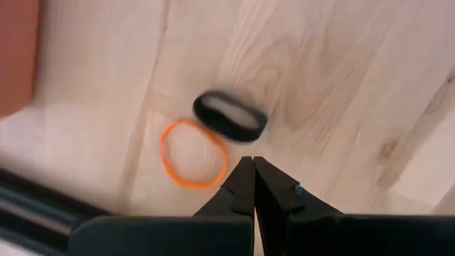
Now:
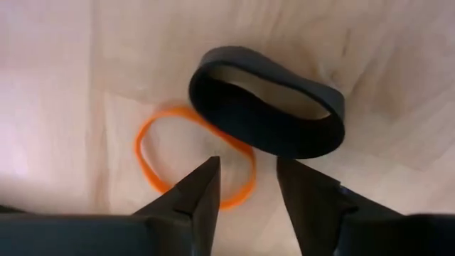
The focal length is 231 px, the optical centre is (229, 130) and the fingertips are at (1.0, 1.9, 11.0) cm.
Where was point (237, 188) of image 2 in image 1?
[217, 172]
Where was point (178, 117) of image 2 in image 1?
[185, 125]
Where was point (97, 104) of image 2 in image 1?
[144, 117]
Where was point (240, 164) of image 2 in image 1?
[219, 156]
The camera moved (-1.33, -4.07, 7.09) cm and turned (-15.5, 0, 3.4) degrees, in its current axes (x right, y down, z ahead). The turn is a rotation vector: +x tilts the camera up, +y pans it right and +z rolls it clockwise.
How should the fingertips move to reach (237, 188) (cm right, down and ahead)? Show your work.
Same point in image 1: (217, 172)
Lens distortion: small
Without the rotation = (217, 172) rotated by (15.5, 0, -3.4) degrees = (218, 110)
Parallax in y = 110 - 188 = -78 px
Pixels from centre = 110 - 130 = -20 px
Depth = (focal length * move down - pixels from centre * move ahead) / parallax = (231 * (-4.07) - (-20) * 7.09) / (-78) = (-940.17 - (-141.8)) / (-78) = -798.37 / (-78) = 10.2 cm
Right of the camera = (x - centre x) * depth / focal length = (237 - 229) * 10.2 / 231 = 0.4 cm
Down from the camera = (y - centre y) * depth / focal length = (188 - 130) * 10.2 / 231 = 2.6 cm
Offset = (right, down, depth) - fingertips = (0.4, 2.6, 10.2) - (1.0, 1.9, 11.0) = (-0.6, 0.7, -0.8) cm
If I closed now, would that point be between the fingertips? yes
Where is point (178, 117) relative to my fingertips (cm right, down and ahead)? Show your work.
Same point in image 1: (185, 125)
Lens distortion: small
Without the rotation = (185, 125) rotated by (15.5, 0, -3.4) degrees = (181, 63)
Parallax in y = 63 - 117 = -54 px
Pixels from centre = 63 - 130 = -67 px
Depth = (focal length * move down - pixels from centre * move ahead) / parallax = (231 * (-4.07) - (-67) * 7.09) / (-54) = (-940.17 - (-475.03)) / (-54) = -465.14 / (-54) = 8.6 cm
Right of the camera = (x - centre x) * depth / focal length = (178 - 229) * 8.6 / 231 = -1.9 cm
Down from the camera = (y - centre y) * depth / focal length = (117 - 130) * 8.6 / 231 = -0.5 cm
Offset = (right, down, depth) - fingertips = (-1.9, -0.5, 8.6) - (1.0, 1.9, 11.0) = (-2.9, -2.4, -2.4) cm
If I closed now, would that point be between the fingertips? no
